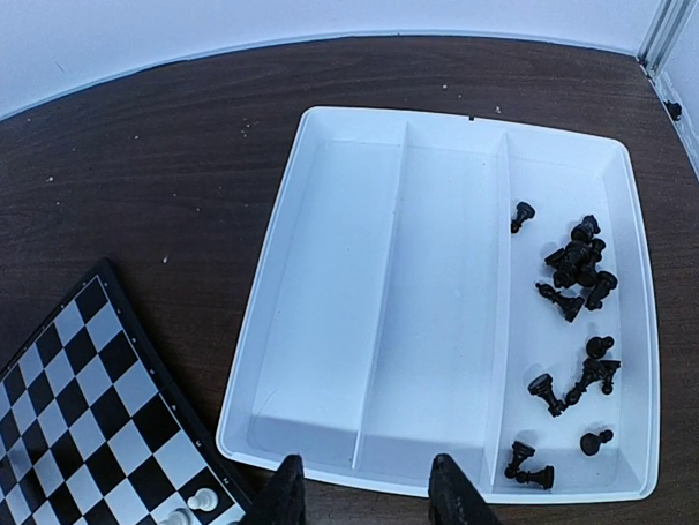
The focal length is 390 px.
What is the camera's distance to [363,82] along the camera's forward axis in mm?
373

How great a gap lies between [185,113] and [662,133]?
0.525 metres

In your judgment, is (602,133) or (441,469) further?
(602,133)

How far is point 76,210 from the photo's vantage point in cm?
35.6

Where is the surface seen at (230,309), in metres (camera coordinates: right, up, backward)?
(-0.091, -0.036, -0.287)

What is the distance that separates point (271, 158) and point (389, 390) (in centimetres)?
22.4

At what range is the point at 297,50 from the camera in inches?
16.24

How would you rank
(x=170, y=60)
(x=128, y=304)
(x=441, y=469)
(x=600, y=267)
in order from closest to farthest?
(x=441, y=469), (x=600, y=267), (x=128, y=304), (x=170, y=60)

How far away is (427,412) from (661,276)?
224 millimetres

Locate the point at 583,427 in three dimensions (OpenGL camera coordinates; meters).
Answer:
(0.157, -0.111, -0.215)

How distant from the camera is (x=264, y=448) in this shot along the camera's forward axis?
9.37 inches

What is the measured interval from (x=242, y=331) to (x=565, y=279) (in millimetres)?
217

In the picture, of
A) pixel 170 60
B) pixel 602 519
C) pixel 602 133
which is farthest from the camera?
pixel 170 60

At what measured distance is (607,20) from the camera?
1.171ft

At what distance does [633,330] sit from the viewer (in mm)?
219

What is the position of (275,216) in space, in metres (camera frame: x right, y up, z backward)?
(-0.051, 0.032, -0.267)

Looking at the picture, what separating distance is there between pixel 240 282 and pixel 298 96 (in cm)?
20.4

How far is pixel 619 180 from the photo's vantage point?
25.9 centimetres

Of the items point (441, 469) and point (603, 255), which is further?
point (603, 255)

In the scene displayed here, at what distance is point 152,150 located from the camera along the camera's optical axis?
373 millimetres

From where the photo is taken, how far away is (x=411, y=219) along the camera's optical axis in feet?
0.968

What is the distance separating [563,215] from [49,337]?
1.494 feet

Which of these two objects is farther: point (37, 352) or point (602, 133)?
point (602, 133)
